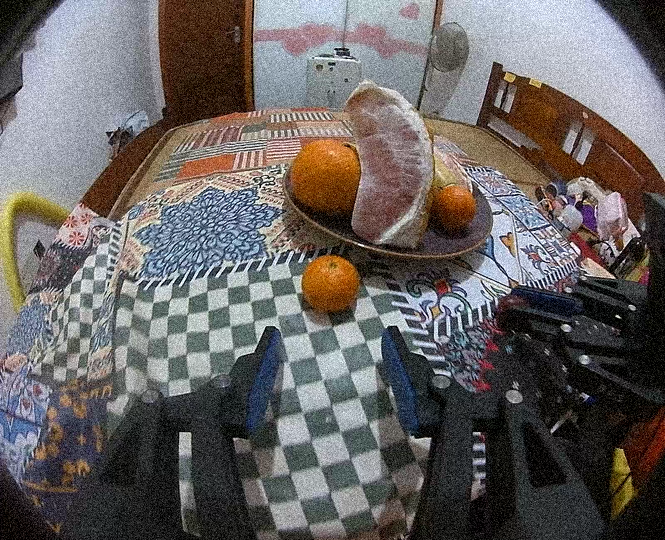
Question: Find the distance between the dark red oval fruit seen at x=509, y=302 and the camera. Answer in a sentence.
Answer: The camera is 14.0 cm from the dark red oval fruit seen at x=509, y=302.

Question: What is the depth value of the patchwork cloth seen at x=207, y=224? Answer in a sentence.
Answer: It's 20.5 cm away.

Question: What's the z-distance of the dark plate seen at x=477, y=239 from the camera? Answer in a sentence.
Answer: The depth is 17.4 cm.

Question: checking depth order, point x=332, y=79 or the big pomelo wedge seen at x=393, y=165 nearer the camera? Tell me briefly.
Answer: Looks like the big pomelo wedge seen at x=393, y=165.

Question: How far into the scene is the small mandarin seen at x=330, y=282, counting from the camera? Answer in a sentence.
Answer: I'd say 13.6 cm.

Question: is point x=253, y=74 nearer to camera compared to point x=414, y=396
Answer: no

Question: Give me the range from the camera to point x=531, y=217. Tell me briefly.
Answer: Approximately 25.3 cm.

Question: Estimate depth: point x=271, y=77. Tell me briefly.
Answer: About 149.9 cm from the camera.

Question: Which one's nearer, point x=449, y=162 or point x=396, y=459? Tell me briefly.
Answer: Should be point x=396, y=459.

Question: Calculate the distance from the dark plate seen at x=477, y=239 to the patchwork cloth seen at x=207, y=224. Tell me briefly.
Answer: Somewhere around 22.5 cm.

